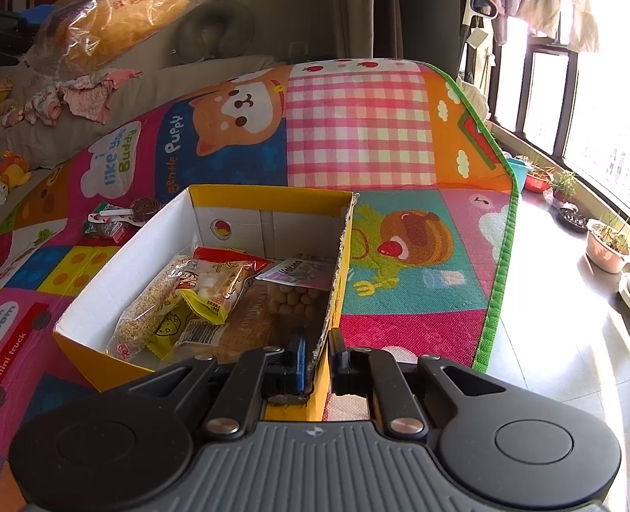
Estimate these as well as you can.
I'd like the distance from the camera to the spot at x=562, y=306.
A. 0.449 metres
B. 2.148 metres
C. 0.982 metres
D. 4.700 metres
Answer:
C
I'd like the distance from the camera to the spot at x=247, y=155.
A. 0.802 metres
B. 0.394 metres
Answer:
B
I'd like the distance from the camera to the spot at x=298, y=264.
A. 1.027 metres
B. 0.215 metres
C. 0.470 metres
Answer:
B
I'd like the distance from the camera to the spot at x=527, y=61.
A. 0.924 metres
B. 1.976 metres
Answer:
B
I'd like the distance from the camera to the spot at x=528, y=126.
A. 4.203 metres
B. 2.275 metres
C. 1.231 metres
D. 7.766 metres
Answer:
B
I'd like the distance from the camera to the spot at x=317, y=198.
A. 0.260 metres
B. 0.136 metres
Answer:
A
